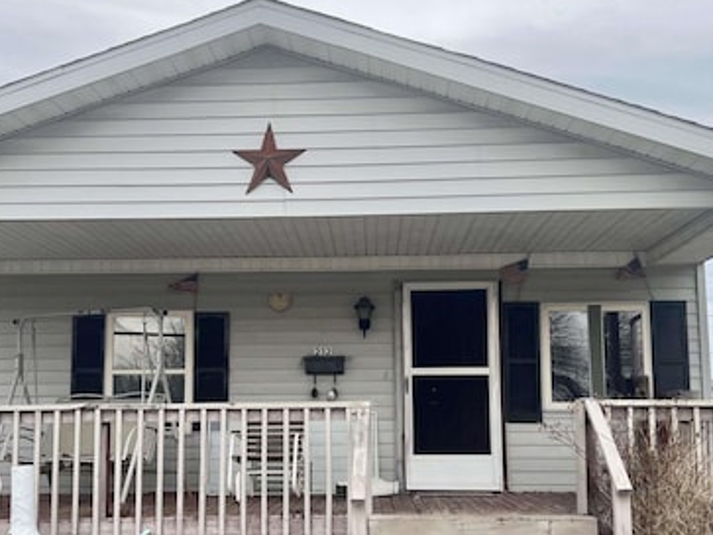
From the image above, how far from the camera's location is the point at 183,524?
493 centimetres

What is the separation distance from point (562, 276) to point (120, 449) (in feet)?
14.5

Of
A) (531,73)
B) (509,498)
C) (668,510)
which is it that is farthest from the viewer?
(509,498)

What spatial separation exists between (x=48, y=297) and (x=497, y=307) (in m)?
4.27

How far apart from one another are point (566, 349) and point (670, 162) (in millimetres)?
2392

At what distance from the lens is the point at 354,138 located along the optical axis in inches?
223

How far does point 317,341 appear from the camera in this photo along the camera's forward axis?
740 cm

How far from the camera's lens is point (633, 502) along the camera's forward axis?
184 inches

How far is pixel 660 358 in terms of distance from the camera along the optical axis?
24.3 ft

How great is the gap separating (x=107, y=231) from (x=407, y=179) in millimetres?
2359

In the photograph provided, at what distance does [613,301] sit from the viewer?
296 inches

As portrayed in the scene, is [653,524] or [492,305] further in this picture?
[492,305]

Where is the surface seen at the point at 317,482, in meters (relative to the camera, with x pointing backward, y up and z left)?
(-7.22, -1.99, 0.37)

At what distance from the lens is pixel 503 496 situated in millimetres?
6796

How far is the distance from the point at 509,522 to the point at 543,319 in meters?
2.91

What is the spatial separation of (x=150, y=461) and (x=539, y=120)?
4469mm

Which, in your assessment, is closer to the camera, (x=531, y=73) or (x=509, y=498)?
(x=531, y=73)

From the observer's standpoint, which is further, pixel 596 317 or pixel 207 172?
pixel 596 317

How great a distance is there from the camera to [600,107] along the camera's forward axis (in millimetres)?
5375

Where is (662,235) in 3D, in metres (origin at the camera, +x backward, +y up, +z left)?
(-6.66, 0.26, -2.53)

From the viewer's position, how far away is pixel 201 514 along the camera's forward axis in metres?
4.85

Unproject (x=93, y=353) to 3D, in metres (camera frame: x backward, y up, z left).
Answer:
(-7.43, -0.81, 2.50)

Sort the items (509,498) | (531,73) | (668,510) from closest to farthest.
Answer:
1. (668,510)
2. (531,73)
3. (509,498)
